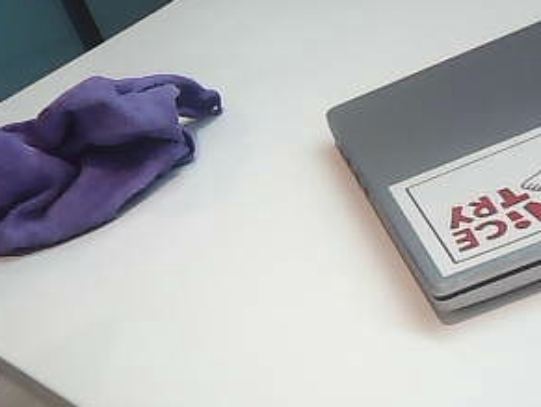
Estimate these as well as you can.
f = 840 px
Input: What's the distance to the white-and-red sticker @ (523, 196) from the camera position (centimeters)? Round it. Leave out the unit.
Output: 38
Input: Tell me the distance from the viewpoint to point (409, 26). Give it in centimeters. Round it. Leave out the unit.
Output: 68
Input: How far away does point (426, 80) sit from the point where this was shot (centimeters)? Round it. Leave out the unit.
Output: 53
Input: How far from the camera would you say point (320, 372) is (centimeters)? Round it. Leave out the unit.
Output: 35
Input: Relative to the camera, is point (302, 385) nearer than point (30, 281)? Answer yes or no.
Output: yes
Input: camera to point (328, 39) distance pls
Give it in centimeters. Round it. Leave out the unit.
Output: 73
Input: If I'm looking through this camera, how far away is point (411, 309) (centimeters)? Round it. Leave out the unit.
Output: 36
